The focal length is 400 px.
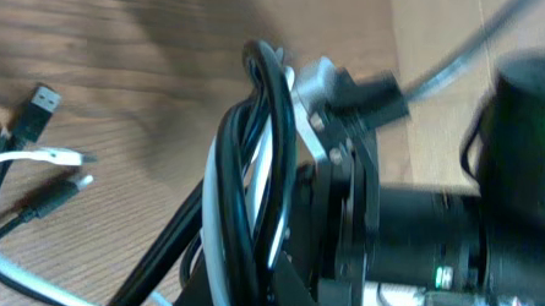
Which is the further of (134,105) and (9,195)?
(134,105)

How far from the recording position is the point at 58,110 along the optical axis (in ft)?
0.775

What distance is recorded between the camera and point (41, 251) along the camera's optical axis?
0.226 meters

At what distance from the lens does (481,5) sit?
0.772m

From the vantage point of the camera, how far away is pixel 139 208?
28.6 centimetres

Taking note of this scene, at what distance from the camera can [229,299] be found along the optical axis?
2.89 inches

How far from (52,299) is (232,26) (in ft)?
0.917

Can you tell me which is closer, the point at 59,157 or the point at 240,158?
the point at 240,158

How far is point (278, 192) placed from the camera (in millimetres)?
89

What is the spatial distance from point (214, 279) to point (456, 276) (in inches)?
6.33

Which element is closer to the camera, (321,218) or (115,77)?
(321,218)

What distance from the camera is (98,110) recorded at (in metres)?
0.260

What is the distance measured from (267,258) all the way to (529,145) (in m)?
0.133

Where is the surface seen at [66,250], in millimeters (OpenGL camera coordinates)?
(-126, -60, -239)

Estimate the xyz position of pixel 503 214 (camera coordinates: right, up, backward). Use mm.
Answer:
(106, -28, -191)

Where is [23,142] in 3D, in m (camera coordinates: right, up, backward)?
(-0.142, 0.006, -0.218)

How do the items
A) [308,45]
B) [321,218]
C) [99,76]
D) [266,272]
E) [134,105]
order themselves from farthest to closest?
[308,45] → [134,105] → [99,76] → [321,218] → [266,272]

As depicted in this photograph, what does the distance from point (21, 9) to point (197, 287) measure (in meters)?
0.226

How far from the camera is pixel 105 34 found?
26.6 cm

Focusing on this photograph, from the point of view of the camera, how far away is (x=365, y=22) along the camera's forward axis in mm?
718

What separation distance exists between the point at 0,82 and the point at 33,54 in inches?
1.05

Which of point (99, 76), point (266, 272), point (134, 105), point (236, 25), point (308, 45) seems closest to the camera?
point (266, 272)

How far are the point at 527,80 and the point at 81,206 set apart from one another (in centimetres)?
24.8
